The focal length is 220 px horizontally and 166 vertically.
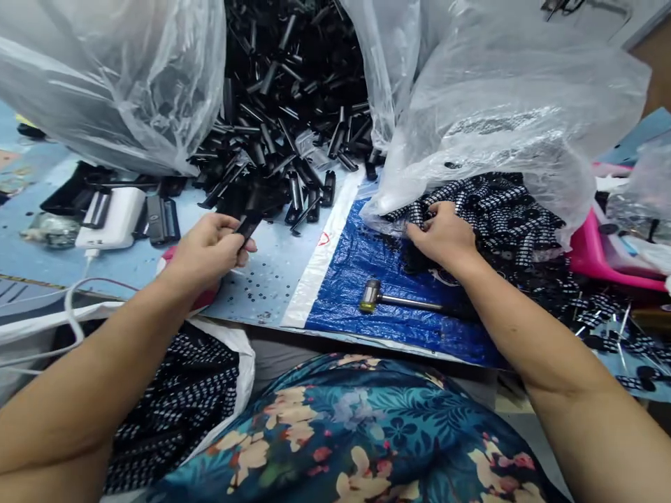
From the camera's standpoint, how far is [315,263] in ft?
1.209

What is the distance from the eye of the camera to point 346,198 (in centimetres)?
42.4

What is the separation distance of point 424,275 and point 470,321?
0.380ft

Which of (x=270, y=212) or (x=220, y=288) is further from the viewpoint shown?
(x=270, y=212)

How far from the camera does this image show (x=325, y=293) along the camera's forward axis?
351 millimetres

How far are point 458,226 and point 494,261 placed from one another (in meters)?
0.180

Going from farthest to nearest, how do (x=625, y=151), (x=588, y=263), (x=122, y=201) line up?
(x=625, y=151) → (x=122, y=201) → (x=588, y=263)

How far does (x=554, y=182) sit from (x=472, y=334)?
288mm

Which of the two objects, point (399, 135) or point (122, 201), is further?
point (122, 201)

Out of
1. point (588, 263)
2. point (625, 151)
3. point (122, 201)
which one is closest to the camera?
point (588, 263)

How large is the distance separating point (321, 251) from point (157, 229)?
28.3 centimetres

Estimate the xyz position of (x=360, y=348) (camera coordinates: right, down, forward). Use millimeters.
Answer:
(47, 233, 395)

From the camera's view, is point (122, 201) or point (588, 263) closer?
point (588, 263)

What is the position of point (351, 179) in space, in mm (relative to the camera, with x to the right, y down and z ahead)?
(36, -197, 449)

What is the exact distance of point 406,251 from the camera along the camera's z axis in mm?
379

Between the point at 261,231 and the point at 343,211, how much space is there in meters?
0.157

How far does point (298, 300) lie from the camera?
34.8 centimetres

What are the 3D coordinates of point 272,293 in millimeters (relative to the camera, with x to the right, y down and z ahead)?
(-99, 89, 365)

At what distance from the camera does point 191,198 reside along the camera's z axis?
0.456 meters

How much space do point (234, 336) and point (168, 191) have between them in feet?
1.271

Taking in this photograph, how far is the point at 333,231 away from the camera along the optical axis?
0.388 metres

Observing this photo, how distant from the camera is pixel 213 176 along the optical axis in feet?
1.273

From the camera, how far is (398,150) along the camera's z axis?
371mm
